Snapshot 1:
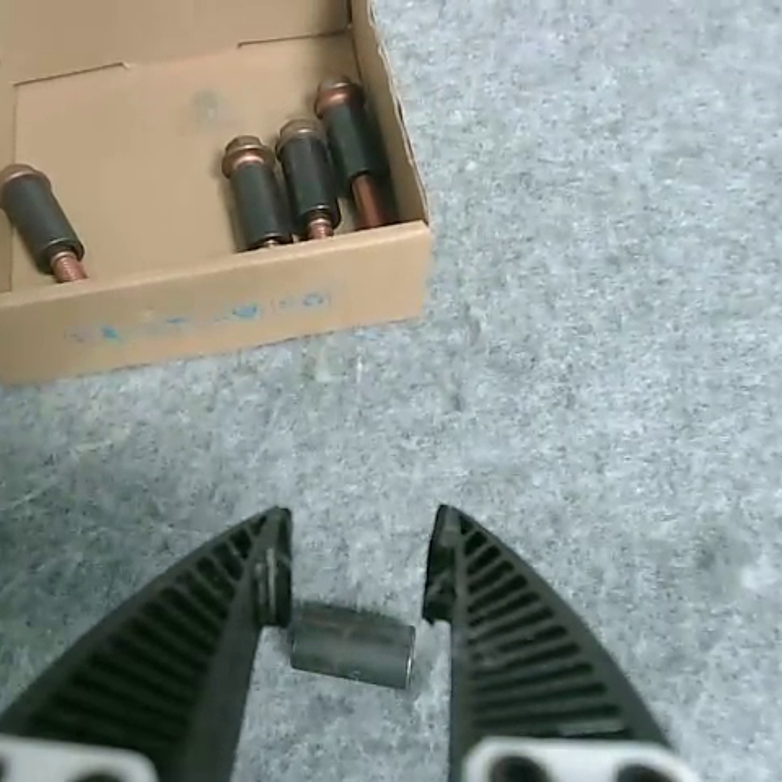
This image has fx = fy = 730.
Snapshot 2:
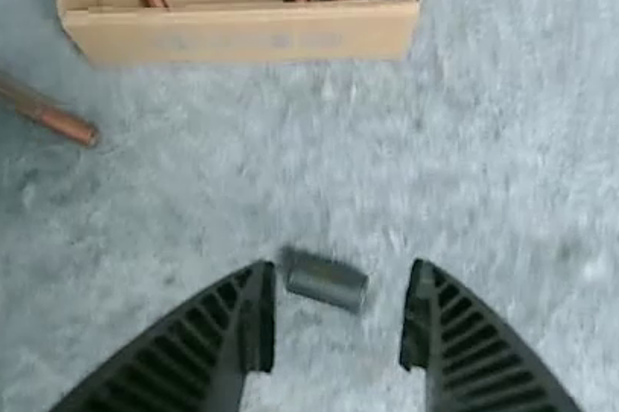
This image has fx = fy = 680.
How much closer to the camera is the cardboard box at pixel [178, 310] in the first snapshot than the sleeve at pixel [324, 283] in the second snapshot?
6.4 cm.
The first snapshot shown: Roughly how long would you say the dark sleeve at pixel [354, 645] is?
3.6 cm.
